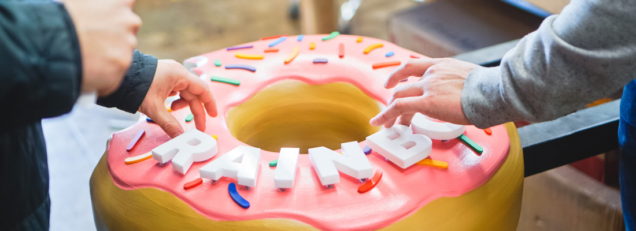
Query: For this image, determine the depth of the black jacket sleeve near (133,84). [centimeters] Leave out the unit.
Result: 90.1
Query: Determine whether the spot at pixel (432,131) or the spot at pixel (602,179) is closer to the camera.
Result: spot at pixel (432,131)
Query: the depth at the white plastic letter near (186,149)? [centimeters] Leave out the unit.
Result: 89.0
Query: how far the white plastic letter near (186,149) from the spot at pixel (602,179)
[centimeters] Leave out the unit.
Result: 83.6
Query: If you measured straight from the spot at pixel (432,131) to the black jacket sleeve near (133,84) with a ruler, what would you get? [centimeters] Leave out the unit.
Result: 43.9
Query: Find out if the spot at pixel (2,11) is farther than 80 centimetres from the camera
Write 1 for yes and 0 for no.
Result: 0
Query: The spot at pixel (623,29) — depth? [centimeters] Leave out the unit.
Result: 71.4
